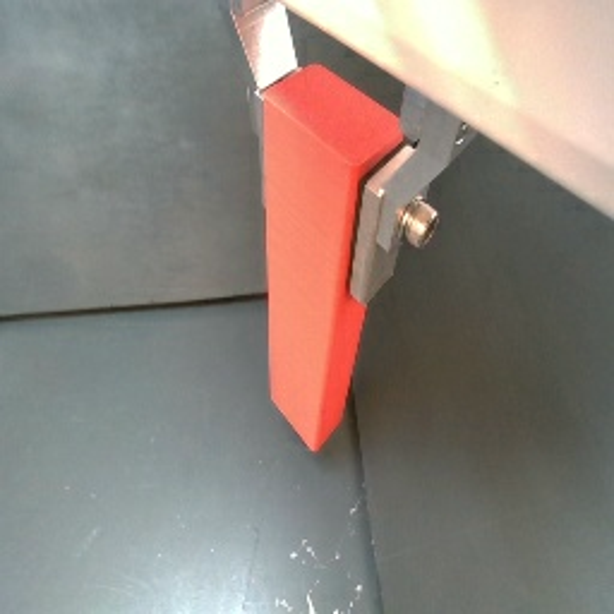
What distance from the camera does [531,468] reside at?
17.4 cm

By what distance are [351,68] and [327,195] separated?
0.204m

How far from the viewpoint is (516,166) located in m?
0.227

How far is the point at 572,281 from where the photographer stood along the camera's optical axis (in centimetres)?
18.6

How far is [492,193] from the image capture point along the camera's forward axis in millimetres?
233

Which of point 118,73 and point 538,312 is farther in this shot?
point 118,73

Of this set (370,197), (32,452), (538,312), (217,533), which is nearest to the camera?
(370,197)

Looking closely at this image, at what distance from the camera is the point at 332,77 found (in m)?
0.127

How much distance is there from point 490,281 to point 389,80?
148 mm

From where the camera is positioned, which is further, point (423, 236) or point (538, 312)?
point (538, 312)

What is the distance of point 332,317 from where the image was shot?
14.9 centimetres

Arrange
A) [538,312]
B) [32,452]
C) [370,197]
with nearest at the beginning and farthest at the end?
[370,197] < [538,312] < [32,452]

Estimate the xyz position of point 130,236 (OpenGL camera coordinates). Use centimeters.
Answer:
(-13.5, 4.4, -29.8)

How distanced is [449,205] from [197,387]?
20.4cm

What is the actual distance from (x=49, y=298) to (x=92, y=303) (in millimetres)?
34

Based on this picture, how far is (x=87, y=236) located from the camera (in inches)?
11.67

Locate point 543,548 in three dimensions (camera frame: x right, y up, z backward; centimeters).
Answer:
(10.6, -7.8, -16.3)

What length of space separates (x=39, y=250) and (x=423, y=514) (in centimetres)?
31.3

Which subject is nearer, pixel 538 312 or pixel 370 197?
pixel 370 197

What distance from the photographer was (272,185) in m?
0.137

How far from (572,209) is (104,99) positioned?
315 mm

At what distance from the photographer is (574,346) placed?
0.177 metres

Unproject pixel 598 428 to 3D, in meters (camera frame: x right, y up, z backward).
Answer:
(0.129, -0.039, -0.161)
